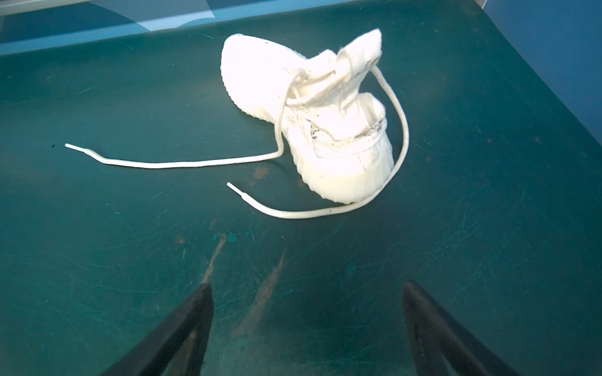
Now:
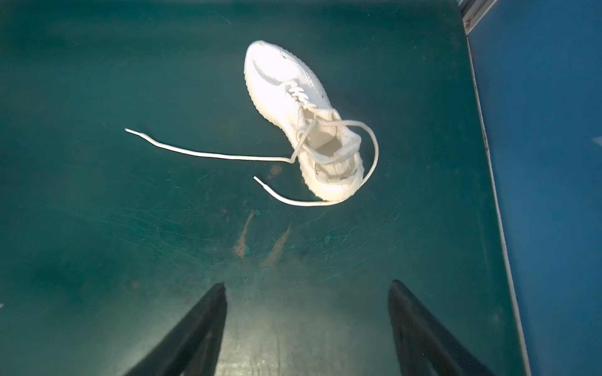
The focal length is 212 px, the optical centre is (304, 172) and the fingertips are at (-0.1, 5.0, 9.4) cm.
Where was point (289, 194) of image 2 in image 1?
[281, 204]
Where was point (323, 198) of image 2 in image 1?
[334, 199]
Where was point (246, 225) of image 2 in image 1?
[212, 260]
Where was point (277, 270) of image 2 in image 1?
[263, 342]
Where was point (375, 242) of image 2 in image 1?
[439, 267]
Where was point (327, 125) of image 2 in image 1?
[323, 74]
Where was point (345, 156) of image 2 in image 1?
[356, 99]
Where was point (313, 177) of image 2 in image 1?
[311, 158]
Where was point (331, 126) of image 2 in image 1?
[328, 74]
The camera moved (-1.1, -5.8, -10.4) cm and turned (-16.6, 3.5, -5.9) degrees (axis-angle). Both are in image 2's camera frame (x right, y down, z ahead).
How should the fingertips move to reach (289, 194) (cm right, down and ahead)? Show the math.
In image 1: (281, 204)
Lens distortion: small
Corrected for the turn = (281, 204) rotated by (16.6, -3.5, 5.9) degrees = (268, 139)
Parallax in y = 139 - 194 = -55 px
Pixels from centre = 139 - 172 = -33 px
Depth = (focal length · move down - pixels from centre · move ahead) / parallax = (212 · (-5.8) - (-33) · (-10.4)) / (-55) = (-1229.6 - 343.2) / (-55) = -1572.8 / (-55) = 28.6 cm
Right of the camera ≈ -1.9 cm
Down from the camera ≈ 2.8 cm
Offset = (right, down, depth) - fingertips = (-1.9, 2.8, 28.6) - (-0.1, 5.0, 9.4) = (-1.8, -2.2, 19.2) cm
Between the fingers? no
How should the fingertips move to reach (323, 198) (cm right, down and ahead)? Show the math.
In image 1: (334, 199)
Lens distortion: small
Corrected for the turn = (334, 199) rotated by (16.6, -3.5, 5.9) degrees = (321, 140)
Parallax in y = 140 - 198 = -58 px
Pixels from centre = 140 - 172 = -32 px
Depth = (focal length · move down - pixels from centre · move ahead) / parallax = (212 · (-5.8) - (-32) · (-10.4)) / (-58) = (-1229.6 - 332.8) / (-58) = -1562.4 / (-58) = 26.9 cm
Right of the camera = (x - centre x) · depth / focal length = (323 - 304) · 26.9 / 212 = 2.4 cm
Down from the camera = (y - centre y) · depth / focal length = (198 - 172) · 26.9 / 212 = 3.3 cm
Offset = (right, down, depth) - fingertips = (2.4, 3.3, 26.9) - (-0.1, 5.0, 9.4) = (2.5, -1.7, 17.5) cm
Between the fingers? no
